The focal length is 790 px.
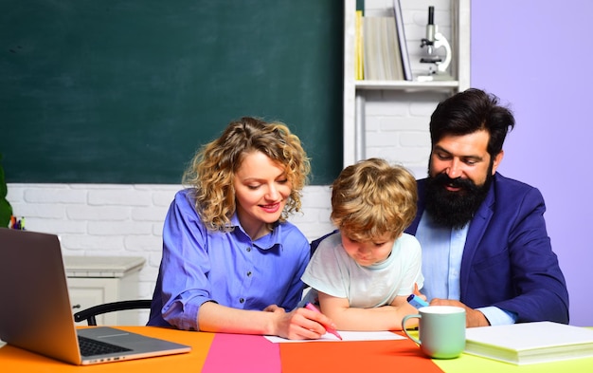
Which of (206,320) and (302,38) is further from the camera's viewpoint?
(302,38)

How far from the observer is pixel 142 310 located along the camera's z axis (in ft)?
12.4

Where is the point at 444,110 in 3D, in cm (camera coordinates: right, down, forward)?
(45, -23, 238)

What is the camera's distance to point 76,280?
11.1ft

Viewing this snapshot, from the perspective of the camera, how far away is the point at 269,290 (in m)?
2.19

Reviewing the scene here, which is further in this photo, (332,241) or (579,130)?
(579,130)

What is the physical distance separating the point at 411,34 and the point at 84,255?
1.89m

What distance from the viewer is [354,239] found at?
6.11 feet

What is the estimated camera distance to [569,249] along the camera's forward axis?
3.61 metres

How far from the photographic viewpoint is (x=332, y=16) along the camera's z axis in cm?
376

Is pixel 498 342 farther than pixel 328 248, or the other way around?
pixel 328 248

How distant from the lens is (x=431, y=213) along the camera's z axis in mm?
2424

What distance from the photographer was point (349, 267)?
1.95 metres

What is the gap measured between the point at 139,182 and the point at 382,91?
1.24 meters

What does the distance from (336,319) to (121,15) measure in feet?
7.83

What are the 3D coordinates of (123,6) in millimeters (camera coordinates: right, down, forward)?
(-826, -860, 3773)

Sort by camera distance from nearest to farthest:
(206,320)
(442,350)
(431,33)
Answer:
(442,350), (206,320), (431,33)

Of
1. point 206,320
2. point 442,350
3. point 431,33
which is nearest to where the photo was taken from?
point 442,350

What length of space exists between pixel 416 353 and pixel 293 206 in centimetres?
75

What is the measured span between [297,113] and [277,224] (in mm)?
1610

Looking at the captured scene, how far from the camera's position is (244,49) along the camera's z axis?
3779 millimetres

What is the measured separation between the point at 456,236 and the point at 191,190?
31.6 inches

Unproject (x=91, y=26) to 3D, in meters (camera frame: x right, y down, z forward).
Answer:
(-0.98, -0.77, 3.78)
